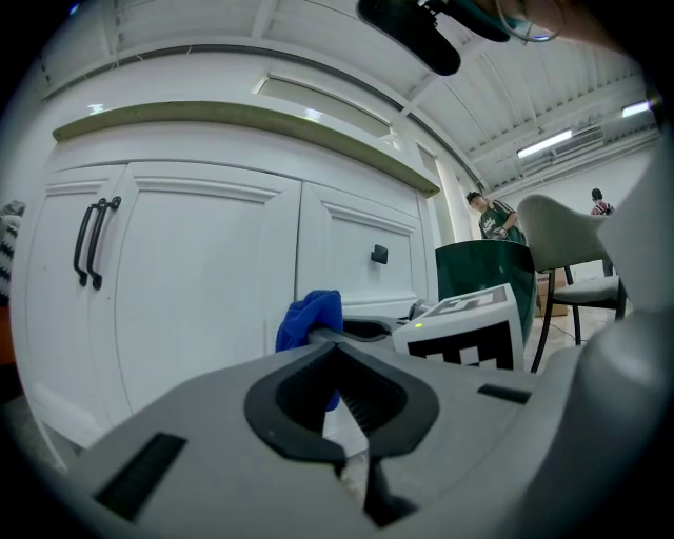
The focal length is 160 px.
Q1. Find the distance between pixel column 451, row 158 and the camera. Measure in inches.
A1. 82.1 in

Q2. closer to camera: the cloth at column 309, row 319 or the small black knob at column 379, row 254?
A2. the cloth

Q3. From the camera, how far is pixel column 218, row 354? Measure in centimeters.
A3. 15.1 cm

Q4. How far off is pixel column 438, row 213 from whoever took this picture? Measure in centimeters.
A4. 173.5 cm

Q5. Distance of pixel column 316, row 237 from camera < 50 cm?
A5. yes

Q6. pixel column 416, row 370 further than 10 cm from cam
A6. no

